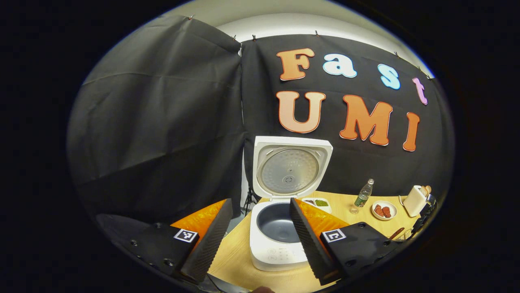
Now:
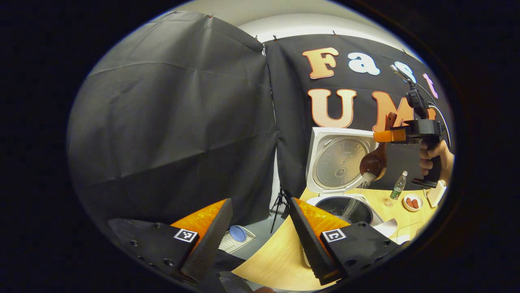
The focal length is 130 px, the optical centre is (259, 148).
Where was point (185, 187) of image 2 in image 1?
[151, 186]
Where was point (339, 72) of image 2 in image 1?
[311, 74]
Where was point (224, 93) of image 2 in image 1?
[187, 97]
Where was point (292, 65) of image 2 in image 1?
[265, 66]
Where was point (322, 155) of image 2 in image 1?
[265, 163]
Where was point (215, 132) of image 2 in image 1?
[176, 135]
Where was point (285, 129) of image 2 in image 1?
[252, 130]
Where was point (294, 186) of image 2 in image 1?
hidden
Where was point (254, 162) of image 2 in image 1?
[218, 162]
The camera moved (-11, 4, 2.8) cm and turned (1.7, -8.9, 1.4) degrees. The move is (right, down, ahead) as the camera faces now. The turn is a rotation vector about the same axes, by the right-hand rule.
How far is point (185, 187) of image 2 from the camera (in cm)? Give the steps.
Same point in image 1: (151, 186)
Lens distortion: too large to triangulate
Estimated depth: about 44.0 cm
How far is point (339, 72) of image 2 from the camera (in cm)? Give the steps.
Same point in image 1: (311, 74)
Lens distortion: too large to triangulate
Estimated depth: about 63.9 cm
